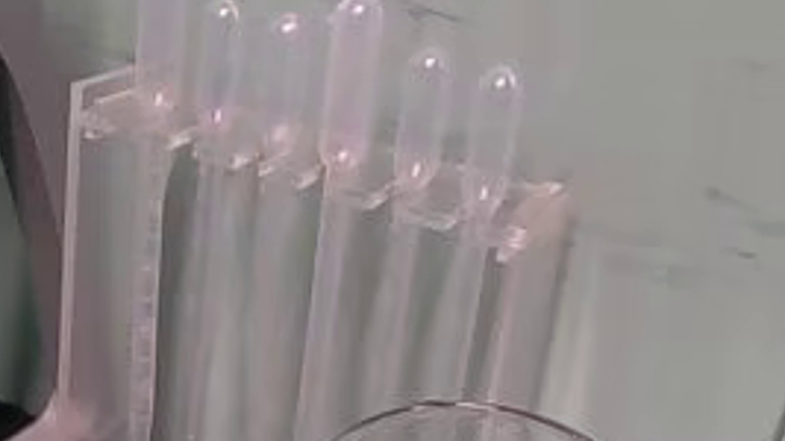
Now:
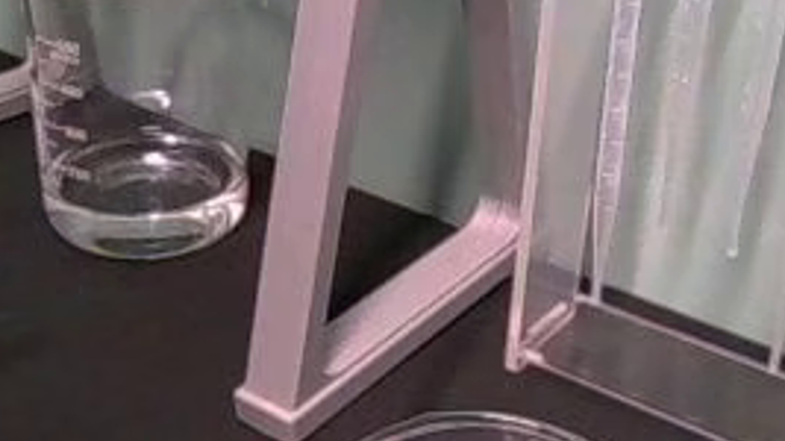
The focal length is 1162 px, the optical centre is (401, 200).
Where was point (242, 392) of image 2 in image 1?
out of view
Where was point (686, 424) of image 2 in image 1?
out of view
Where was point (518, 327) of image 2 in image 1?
out of view
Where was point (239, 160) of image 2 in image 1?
out of view
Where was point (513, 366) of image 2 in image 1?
out of view
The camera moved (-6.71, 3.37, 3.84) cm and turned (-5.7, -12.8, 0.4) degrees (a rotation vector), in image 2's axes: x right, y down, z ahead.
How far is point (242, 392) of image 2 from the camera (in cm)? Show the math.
Same point in image 1: out of view, so can't triangulate
Estimated depth: about 38.0 cm
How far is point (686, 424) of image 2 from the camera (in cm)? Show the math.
Same point in image 1: out of view, so can't triangulate
Estimated depth: about 38.6 cm
